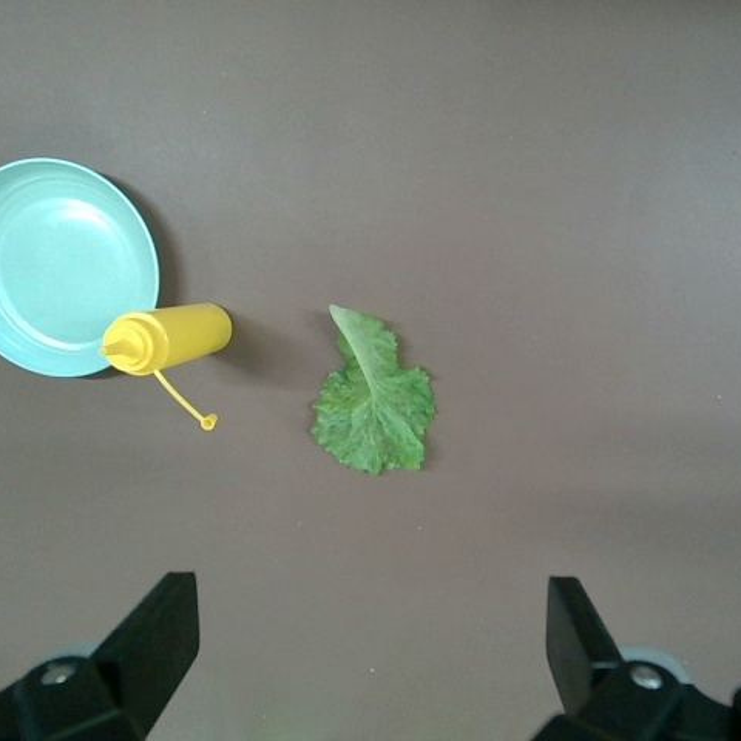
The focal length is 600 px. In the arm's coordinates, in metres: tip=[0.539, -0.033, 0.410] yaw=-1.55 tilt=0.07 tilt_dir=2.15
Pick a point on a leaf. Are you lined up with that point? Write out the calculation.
Leaf: at (374, 408)
Where the gripper would land: (426, 371)
Gap right in the picture ≈ -0.048 m
Gap up in the picture ≈ -0.032 m
Picture right, in the arm's axes = (cos(yaw), sin(yaw)) = (cos(-1.55), sin(-1.55)) = (0.021, -1.000)
Picture up, in the arm's axes = (-sin(yaw), cos(yaw)) = (1.000, 0.021)
Move = gap right × picture right + gap up × picture up = -0.048 × (0.021, -1.000) + (-0.032) × (1.000, 0.021) = (-0.033, 0.047) m
New position = tip + move = (0.539, -0.033) + (-0.033, 0.047) = (0.506, 0.014) m
Length of the move = √((-0.033)² + 0.047²) = 0.057 m
Lined up (within 0.02 m)? 0.057 ≥ 0.02, so no
